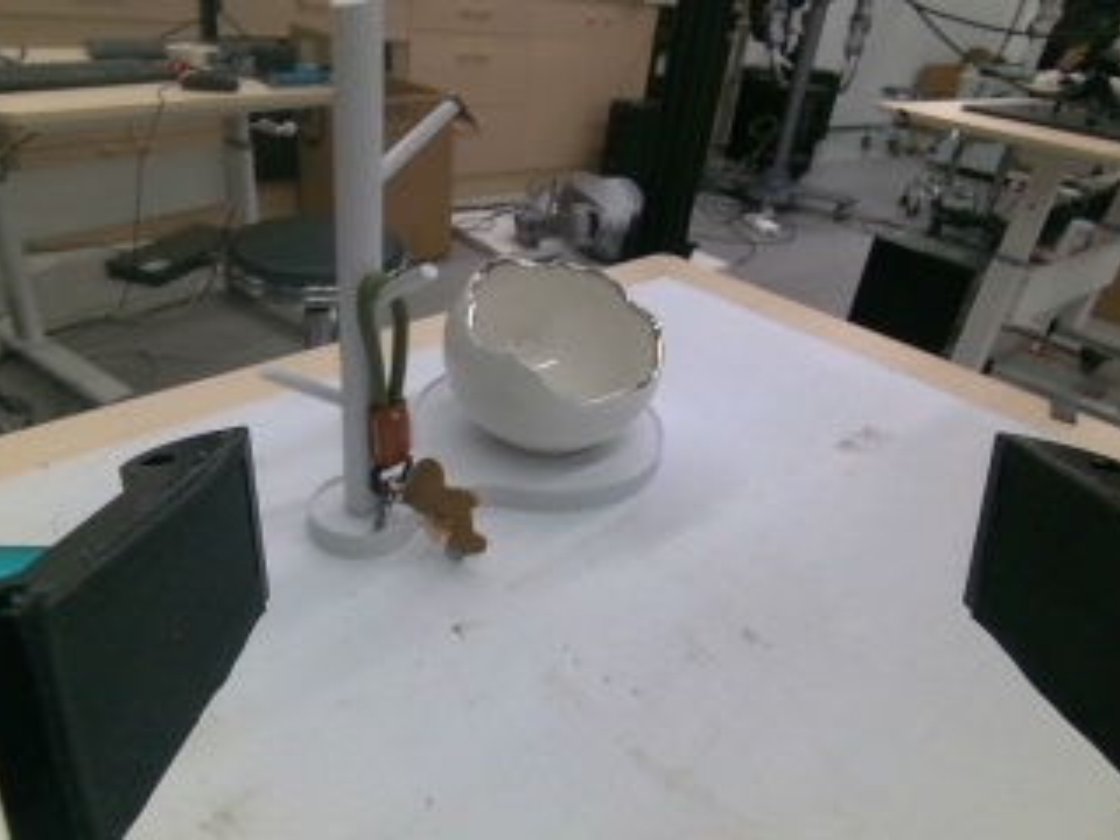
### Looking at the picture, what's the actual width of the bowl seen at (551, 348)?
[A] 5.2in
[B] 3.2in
[A] 5.2in

